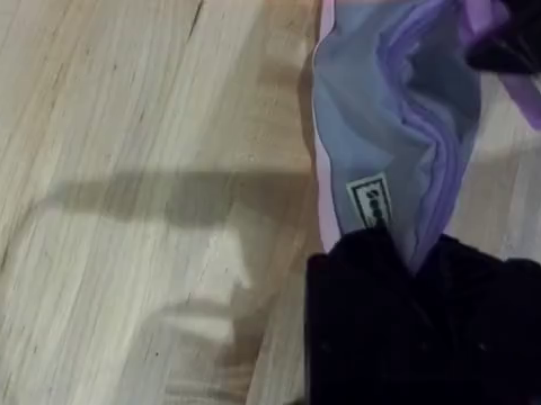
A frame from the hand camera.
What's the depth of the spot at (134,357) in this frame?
23.2 cm

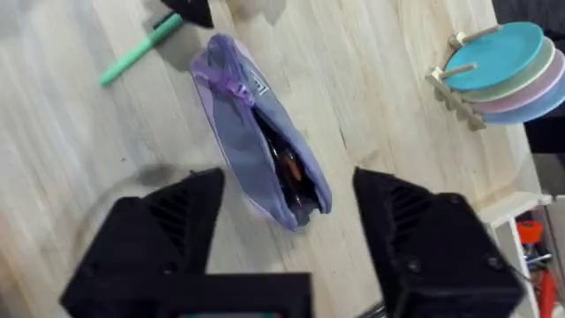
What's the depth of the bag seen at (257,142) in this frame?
30.4 cm

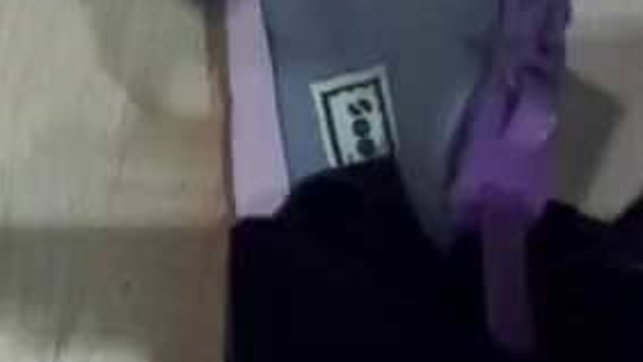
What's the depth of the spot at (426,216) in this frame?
17.8 cm

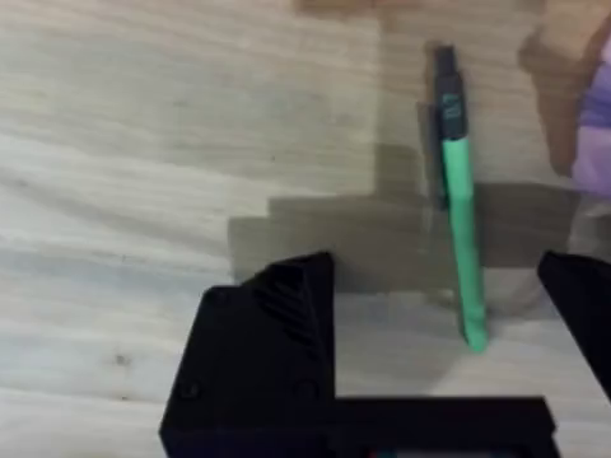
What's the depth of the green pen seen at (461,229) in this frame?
19.3 cm

